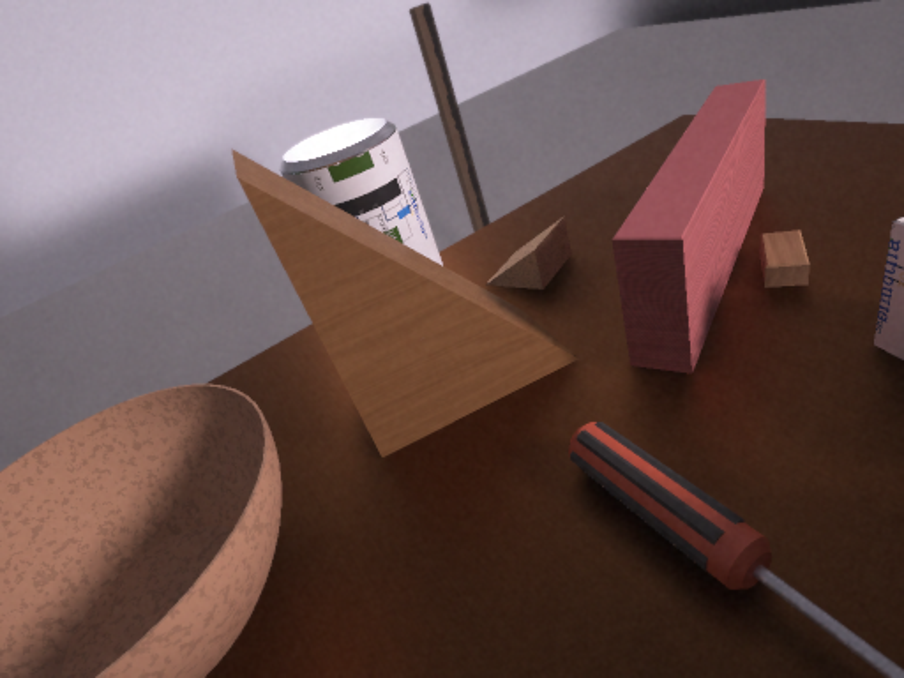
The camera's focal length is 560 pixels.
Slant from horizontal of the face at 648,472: 6 deg
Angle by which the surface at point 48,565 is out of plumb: 35 deg
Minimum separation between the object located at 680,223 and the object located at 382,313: 1.1 in
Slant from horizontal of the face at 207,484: 52 deg
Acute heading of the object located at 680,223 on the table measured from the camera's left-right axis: 58 deg
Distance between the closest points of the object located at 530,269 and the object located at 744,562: 5.4 in
